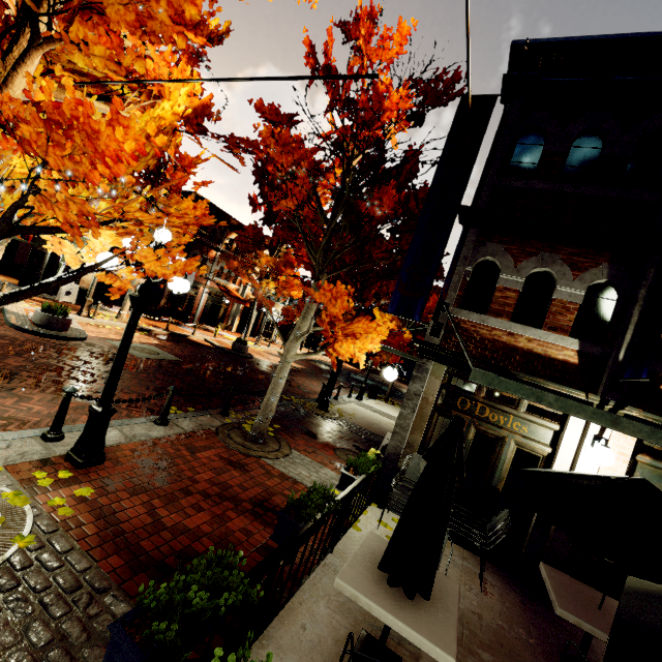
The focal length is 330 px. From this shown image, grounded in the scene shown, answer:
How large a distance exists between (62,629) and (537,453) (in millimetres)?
6894

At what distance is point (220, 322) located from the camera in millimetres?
30719

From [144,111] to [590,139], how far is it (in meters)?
7.76

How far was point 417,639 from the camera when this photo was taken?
2.80m

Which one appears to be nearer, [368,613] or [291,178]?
[368,613]

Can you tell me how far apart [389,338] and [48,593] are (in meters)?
10.8

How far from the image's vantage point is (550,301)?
6.26 m

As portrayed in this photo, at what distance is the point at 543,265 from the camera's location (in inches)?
246

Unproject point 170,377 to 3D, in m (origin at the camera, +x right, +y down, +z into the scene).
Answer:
(-5.39, 1.54, 11.09)

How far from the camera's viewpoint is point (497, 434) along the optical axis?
6.34m

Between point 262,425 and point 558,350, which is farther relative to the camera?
point 262,425

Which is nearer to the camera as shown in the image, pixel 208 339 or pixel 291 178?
pixel 291 178

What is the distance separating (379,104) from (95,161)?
6.30m

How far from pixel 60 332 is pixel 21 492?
9.41 meters

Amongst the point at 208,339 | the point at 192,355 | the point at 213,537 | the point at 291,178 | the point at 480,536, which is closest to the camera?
the point at 213,537

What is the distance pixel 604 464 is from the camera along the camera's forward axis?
4973mm

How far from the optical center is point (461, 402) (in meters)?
6.68

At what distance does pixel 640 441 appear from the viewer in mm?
5500

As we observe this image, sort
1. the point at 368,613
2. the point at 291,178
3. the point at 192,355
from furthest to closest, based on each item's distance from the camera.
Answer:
the point at 192,355, the point at 291,178, the point at 368,613

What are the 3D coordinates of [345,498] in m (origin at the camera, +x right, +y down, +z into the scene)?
(0.20, 2.28, 4.52)

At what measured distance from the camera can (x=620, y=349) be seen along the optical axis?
5520 millimetres

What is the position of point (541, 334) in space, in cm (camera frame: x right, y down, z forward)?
(385, 7, 605)

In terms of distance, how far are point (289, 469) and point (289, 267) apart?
19.2 metres
